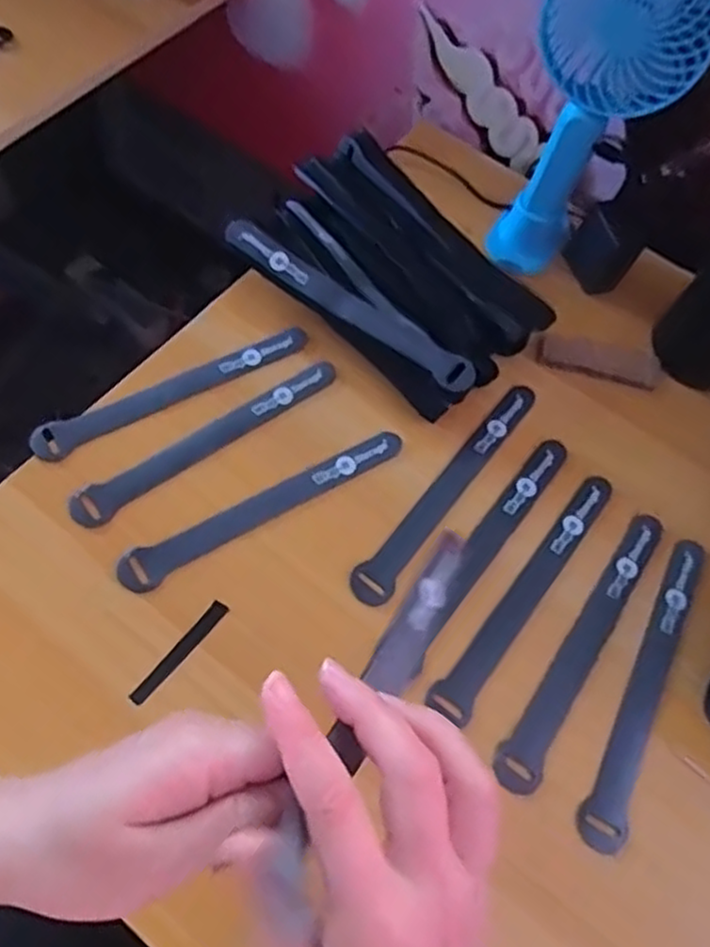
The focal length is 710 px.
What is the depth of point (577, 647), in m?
0.418
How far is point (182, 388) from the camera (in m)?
0.474
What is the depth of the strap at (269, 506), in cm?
44.1
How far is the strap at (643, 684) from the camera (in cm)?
41.1
